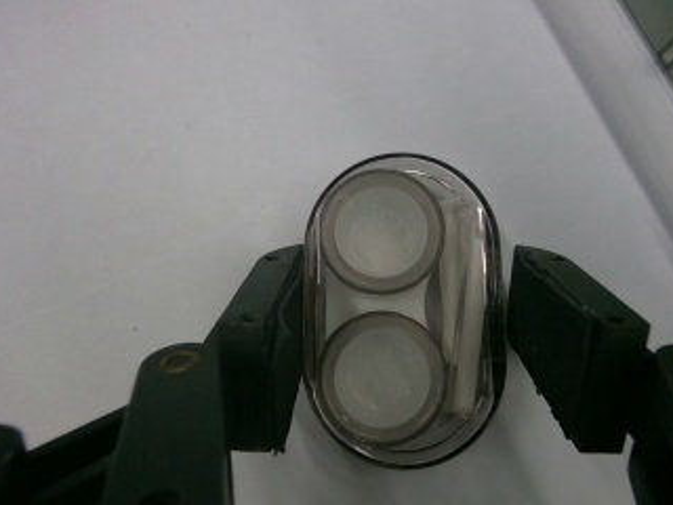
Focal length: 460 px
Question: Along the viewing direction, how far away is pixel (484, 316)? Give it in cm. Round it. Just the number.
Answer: 8

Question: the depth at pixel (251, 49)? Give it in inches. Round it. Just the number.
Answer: 5

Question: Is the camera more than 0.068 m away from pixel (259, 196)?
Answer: Yes.

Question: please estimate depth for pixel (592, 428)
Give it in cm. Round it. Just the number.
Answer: 7

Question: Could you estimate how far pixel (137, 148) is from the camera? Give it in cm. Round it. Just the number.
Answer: 12

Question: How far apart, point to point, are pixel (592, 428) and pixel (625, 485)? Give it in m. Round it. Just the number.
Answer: 0.05

